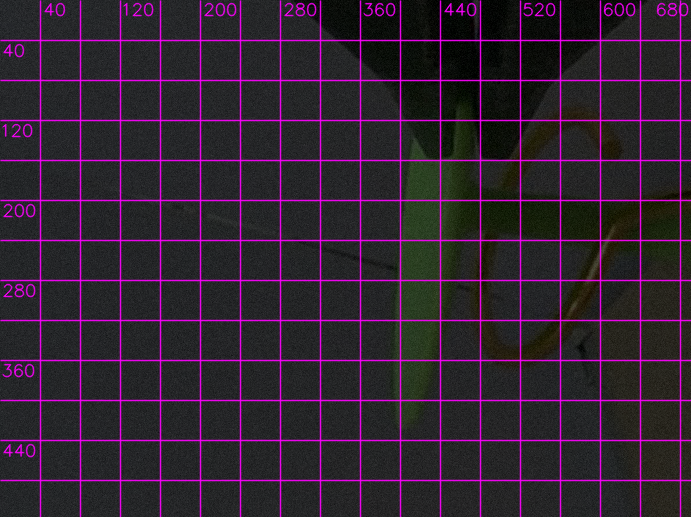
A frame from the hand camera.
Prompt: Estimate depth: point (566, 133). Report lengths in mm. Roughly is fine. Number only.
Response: 573

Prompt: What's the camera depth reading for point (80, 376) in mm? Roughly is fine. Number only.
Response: 512

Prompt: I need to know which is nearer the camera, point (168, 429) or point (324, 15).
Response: point (324, 15)

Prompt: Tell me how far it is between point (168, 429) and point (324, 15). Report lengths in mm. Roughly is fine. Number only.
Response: 450

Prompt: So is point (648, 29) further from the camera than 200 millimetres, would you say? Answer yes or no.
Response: yes

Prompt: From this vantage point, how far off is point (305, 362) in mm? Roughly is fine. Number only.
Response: 580

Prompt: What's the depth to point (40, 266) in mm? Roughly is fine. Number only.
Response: 551

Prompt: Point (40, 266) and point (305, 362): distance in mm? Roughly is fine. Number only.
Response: 164

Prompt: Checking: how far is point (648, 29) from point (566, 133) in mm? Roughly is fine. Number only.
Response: 87

